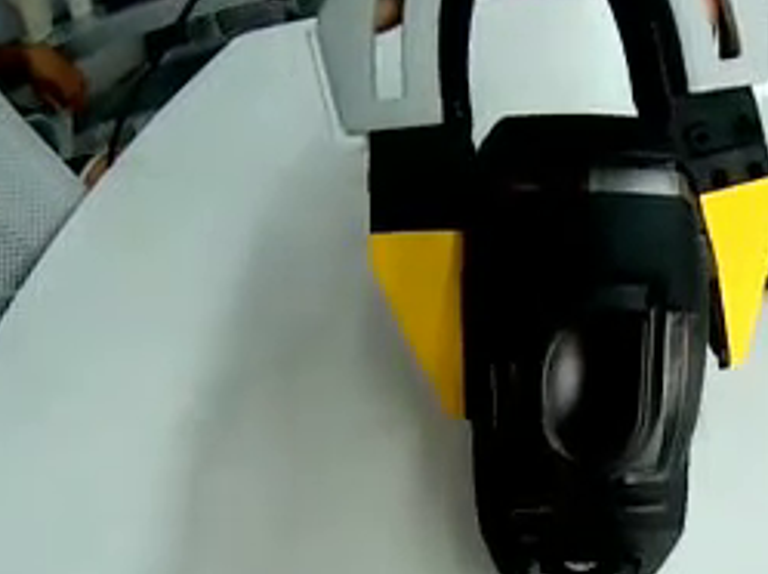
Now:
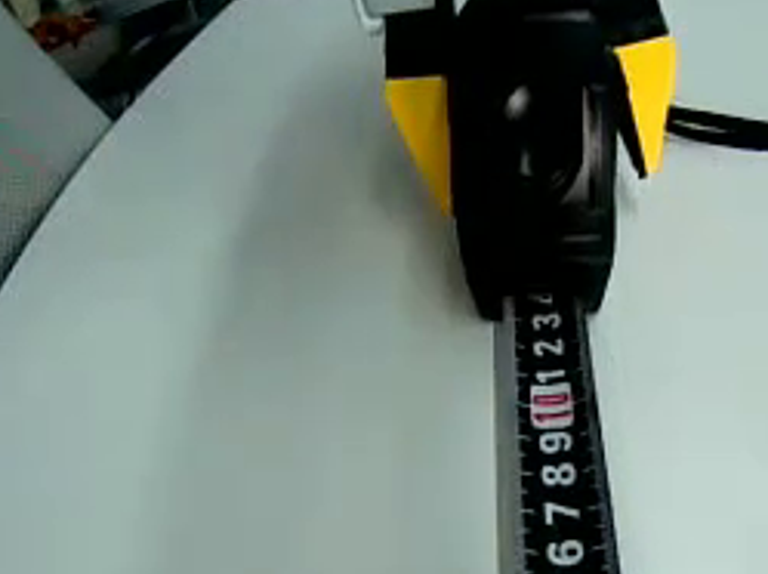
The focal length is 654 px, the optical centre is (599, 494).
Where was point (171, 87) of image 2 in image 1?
[150, 149]
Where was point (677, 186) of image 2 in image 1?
[751, 361]
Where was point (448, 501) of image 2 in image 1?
out of view
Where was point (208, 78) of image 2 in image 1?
[191, 141]
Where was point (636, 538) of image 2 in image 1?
out of view
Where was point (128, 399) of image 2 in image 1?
out of view
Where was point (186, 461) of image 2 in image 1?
out of view
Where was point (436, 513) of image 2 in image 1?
out of view
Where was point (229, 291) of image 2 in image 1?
[189, 486]
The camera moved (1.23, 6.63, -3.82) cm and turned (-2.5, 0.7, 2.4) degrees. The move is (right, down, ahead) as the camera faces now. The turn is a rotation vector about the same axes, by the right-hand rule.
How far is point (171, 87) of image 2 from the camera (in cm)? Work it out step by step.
Match in image 1: (150, 149)
Lens distortion: too large to triangulate
Depth by eye ≈ 28.8 cm
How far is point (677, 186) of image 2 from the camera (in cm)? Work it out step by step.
Match in image 1: (751, 361)
Lens distortion: too large to triangulate
Depth by eye ≈ 22.7 cm
